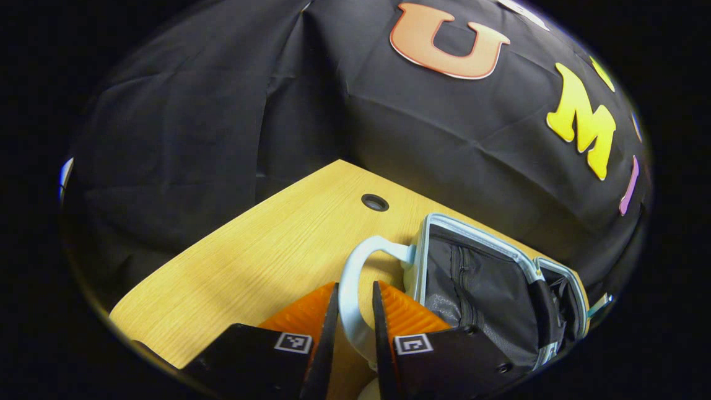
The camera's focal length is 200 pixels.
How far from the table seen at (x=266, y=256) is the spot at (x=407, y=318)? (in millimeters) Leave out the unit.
173
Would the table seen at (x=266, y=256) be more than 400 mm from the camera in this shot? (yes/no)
no
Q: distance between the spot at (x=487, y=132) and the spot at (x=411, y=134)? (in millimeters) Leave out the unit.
179
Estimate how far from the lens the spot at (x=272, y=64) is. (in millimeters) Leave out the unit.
314
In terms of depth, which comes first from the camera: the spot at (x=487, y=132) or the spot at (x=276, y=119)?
spot at (x=487, y=132)
